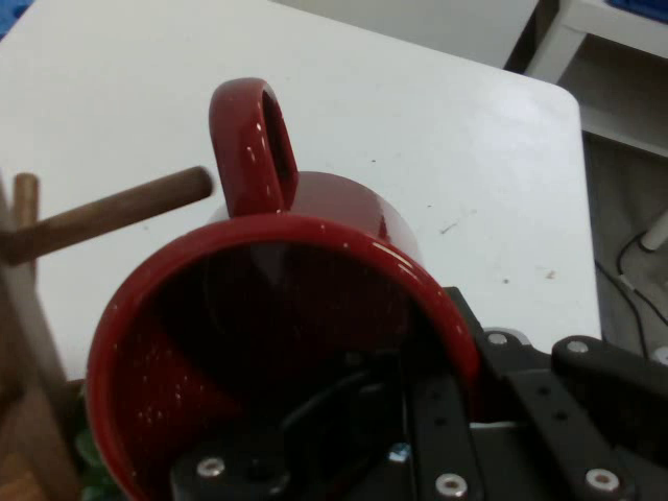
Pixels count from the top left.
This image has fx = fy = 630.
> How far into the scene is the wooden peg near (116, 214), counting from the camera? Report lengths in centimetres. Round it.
17 centimetres.
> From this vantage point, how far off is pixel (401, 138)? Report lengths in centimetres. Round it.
63 centimetres.
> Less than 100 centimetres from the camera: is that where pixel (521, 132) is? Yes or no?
Yes.
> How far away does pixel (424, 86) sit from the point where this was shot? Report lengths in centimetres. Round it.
69 centimetres.
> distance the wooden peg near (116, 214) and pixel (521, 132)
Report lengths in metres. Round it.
0.58 metres.
